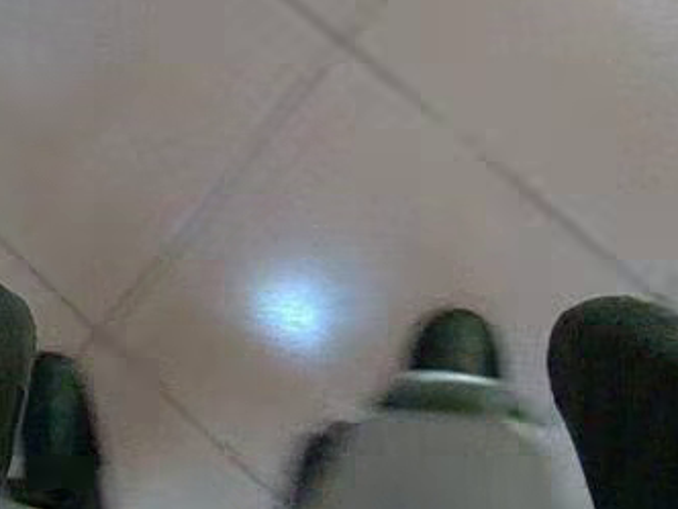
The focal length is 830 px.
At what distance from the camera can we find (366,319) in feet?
2.013

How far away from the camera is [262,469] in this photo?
0.620 meters

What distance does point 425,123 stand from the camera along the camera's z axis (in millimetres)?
606

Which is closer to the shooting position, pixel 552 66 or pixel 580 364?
pixel 580 364

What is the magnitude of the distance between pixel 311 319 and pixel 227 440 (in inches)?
4.49

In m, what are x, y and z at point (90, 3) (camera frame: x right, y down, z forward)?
(-0.193, -0.195, 0.621)

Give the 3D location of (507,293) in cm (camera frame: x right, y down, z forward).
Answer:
(11.7, 2.8, 60.6)

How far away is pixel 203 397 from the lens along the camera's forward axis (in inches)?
24.58

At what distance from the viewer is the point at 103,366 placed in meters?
0.628

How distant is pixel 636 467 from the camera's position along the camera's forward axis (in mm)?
89

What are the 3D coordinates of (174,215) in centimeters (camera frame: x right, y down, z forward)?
(-12.7, -3.0, 62.1)

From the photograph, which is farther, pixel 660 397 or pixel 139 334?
pixel 139 334

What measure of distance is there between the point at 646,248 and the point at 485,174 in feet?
0.393

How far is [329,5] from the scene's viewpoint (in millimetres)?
607

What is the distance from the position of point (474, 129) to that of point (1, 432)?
1.791 feet

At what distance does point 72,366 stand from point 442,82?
0.354m

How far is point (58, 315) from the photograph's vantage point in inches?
24.82

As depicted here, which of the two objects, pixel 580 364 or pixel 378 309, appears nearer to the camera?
pixel 580 364

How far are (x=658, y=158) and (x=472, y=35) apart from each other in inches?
5.97

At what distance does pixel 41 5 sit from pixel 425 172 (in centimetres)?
32.4

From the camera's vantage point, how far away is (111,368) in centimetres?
62.8
